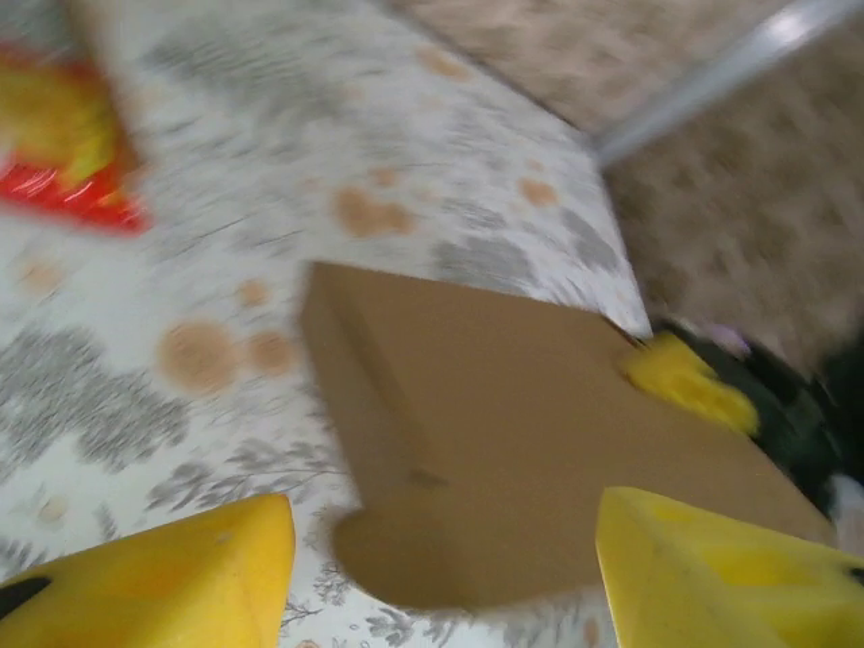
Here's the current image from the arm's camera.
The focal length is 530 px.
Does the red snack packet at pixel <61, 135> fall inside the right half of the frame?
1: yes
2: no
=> 2
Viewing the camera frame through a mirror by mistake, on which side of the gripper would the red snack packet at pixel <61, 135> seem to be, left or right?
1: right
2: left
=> 1
